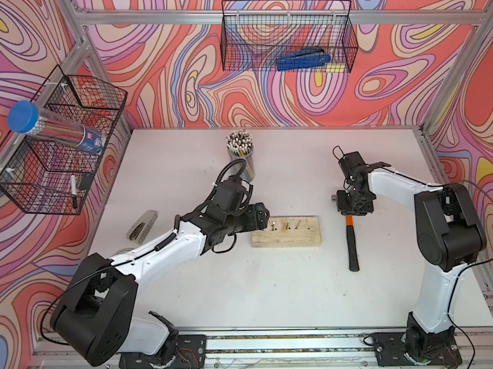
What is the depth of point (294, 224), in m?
0.92
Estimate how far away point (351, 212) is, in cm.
89.7
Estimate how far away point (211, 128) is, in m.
1.26
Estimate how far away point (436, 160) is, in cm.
119.2
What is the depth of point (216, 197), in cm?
68.0
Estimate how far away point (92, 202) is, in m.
1.02
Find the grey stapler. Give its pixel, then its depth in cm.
(139, 228), 92.6 cm
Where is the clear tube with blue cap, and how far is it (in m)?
(27, 116), 0.626 m
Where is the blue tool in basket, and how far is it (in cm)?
(317, 57), 87.9 cm
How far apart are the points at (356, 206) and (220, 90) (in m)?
0.62
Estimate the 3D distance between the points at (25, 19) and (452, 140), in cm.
131.3
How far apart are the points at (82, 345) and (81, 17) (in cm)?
85.6
